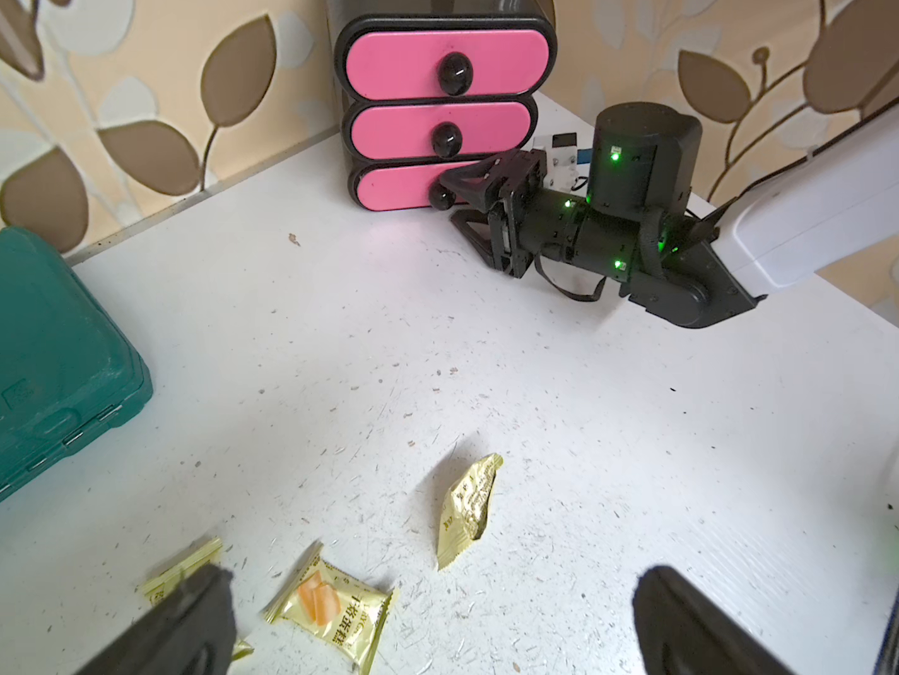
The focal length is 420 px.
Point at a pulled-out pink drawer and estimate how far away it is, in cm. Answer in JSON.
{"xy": [395, 131], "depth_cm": 40.4}
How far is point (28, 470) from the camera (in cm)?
30.0
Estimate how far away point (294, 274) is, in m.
0.434
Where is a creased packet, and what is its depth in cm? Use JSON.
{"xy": [323, 599], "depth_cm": 28.3}
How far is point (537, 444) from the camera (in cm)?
37.0
